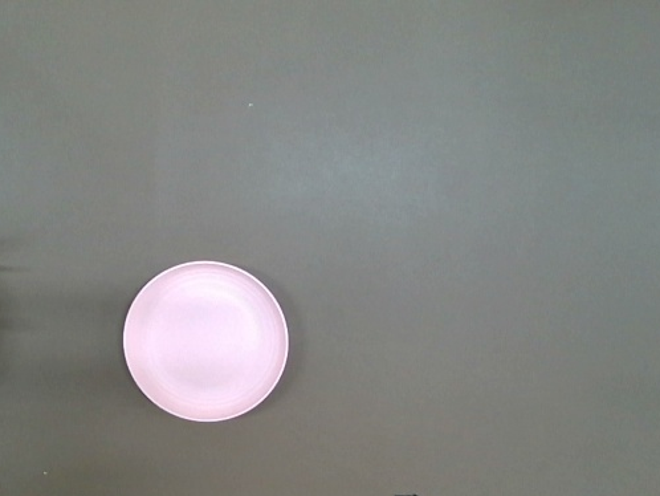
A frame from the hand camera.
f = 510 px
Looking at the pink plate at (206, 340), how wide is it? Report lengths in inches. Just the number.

7.8

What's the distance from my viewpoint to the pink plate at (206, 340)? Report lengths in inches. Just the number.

24.9

